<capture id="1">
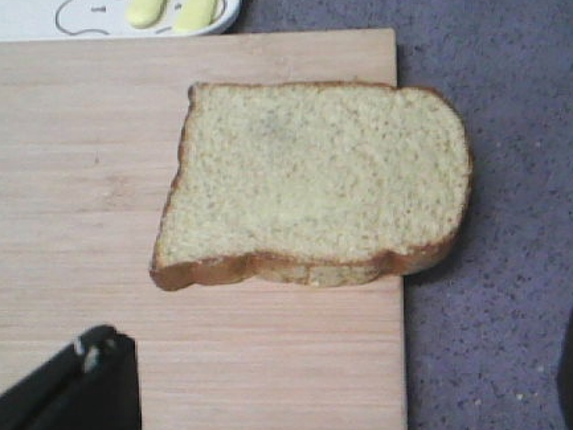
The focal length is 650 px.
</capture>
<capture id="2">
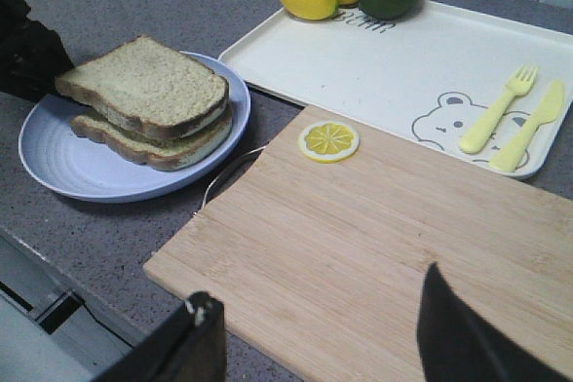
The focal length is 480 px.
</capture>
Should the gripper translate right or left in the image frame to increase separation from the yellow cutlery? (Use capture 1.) right
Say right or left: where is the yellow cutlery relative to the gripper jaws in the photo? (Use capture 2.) right
